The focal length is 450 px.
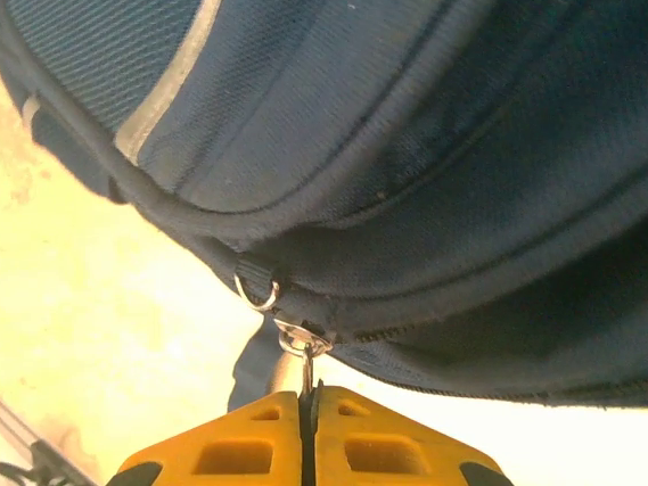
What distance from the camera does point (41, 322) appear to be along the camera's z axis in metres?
0.445

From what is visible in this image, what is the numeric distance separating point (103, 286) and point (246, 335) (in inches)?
6.43

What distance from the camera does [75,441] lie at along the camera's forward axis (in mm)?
443

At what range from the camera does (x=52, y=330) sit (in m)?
0.429

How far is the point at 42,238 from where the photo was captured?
1.336ft

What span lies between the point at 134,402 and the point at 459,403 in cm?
27.3

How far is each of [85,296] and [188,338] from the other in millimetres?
141

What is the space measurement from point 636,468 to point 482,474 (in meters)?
0.126

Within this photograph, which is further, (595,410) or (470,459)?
(595,410)

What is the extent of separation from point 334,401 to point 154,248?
243 mm

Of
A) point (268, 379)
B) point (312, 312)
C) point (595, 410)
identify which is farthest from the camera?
point (268, 379)

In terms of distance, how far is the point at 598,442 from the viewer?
0.154 meters

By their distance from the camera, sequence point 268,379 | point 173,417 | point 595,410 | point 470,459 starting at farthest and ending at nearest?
1. point 173,417
2. point 268,379
3. point 595,410
4. point 470,459

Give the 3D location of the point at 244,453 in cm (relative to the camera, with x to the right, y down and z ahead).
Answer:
(-1.3, 3.4, 7.2)

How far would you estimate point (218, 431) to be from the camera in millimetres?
72

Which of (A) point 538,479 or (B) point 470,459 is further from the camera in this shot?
(A) point 538,479

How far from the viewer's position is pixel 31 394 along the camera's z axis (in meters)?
0.504

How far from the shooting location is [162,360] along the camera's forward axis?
31.4cm

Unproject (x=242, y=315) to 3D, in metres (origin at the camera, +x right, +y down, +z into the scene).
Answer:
(-0.047, 0.042, 0.254)

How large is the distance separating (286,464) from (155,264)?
261 mm

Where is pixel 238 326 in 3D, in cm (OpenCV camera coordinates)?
(-5.0, 4.8, 25.7)

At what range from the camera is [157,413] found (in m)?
0.331

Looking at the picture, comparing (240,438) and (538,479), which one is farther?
(538,479)
